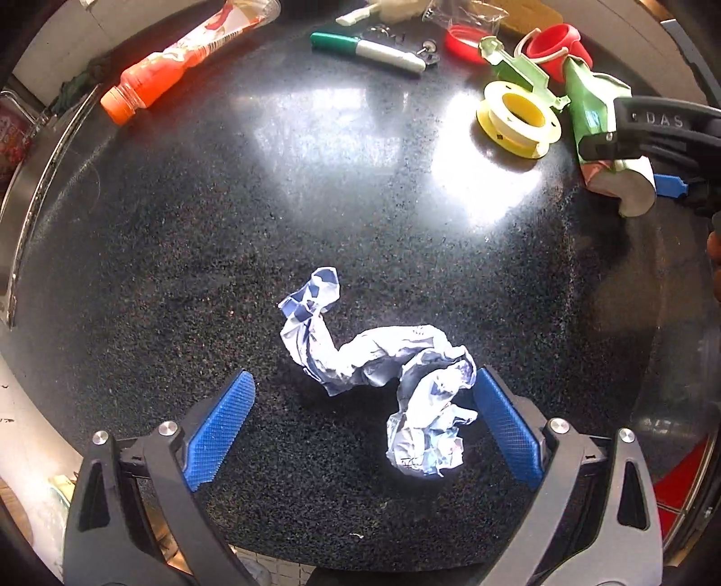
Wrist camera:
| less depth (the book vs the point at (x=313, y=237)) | not visible |
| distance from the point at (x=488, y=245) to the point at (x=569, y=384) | 8.9 cm |
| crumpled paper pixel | (x=387, y=378) |
